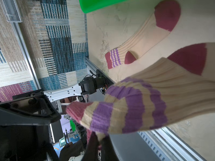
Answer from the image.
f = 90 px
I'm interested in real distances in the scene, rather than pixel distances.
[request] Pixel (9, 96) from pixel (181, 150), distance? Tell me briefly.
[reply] The 3D distance between pixel (9, 96) and pixel (181, 150) comes to 942 millimetres.
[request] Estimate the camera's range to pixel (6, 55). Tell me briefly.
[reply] The depth of pixel (6, 55) is 480 millimetres.
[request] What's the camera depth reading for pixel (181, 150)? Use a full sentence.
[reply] The distance from the camera to pixel (181, 150) comes out to 266 millimetres.
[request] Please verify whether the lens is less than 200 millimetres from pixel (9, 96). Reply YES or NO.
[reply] NO
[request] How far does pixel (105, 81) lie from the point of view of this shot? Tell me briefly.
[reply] The z-distance from the camera to pixel (105, 81) is 536 millimetres.
